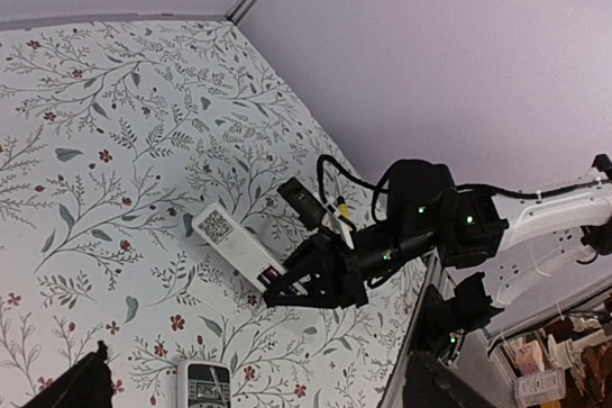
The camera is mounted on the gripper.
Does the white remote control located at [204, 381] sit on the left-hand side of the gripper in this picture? yep
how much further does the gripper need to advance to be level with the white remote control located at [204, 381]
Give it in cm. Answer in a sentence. The forward offset of the white remote control located at [204, 381] from the gripper's fingertips along the approach axis is 15 cm.
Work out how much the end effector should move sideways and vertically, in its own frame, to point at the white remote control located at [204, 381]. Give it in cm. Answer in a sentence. The alignment correction needed for the white remote control located at [204, 381] in the gripper's frame is 5 cm to the left and 22 cm down.
